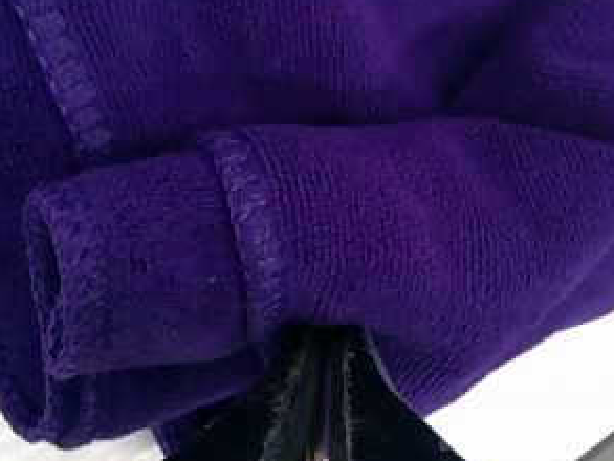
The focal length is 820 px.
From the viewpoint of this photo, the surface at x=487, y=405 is 0.250 m away.
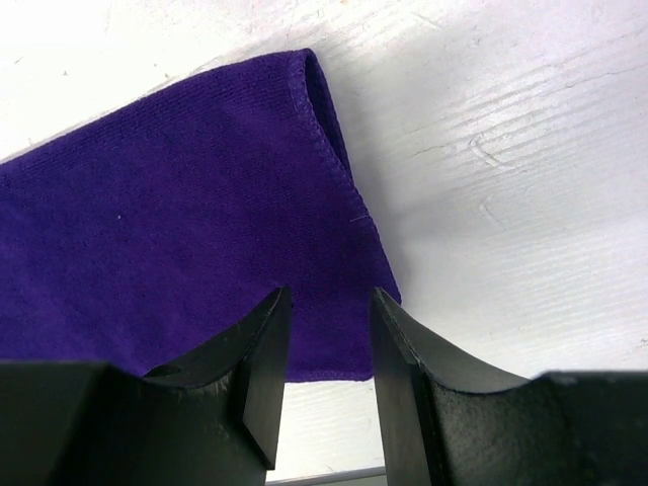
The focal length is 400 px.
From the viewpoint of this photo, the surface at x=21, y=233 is 0.194 m away.
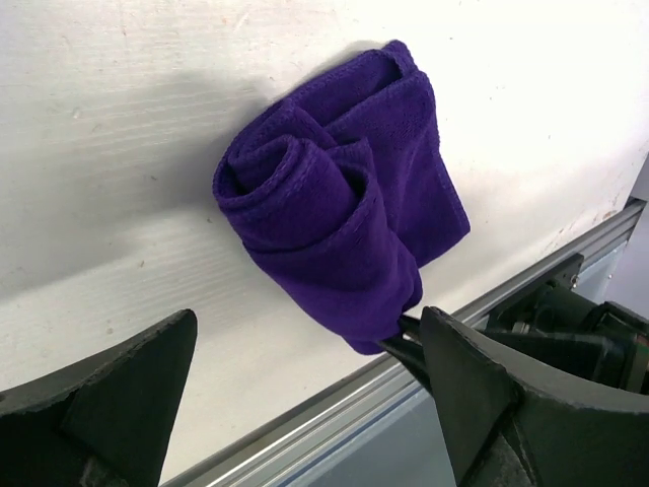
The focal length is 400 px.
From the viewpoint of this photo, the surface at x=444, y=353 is 0.119 m away.
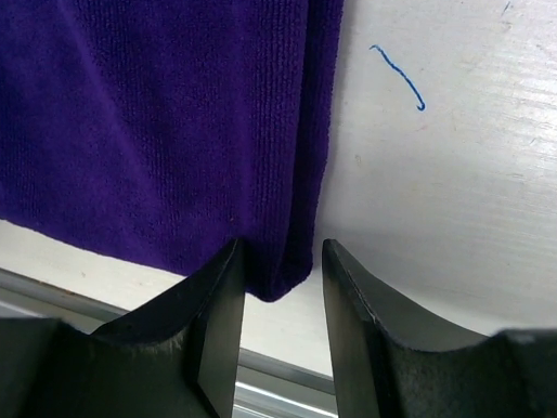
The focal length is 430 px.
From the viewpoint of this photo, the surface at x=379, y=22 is 0.116 m away.
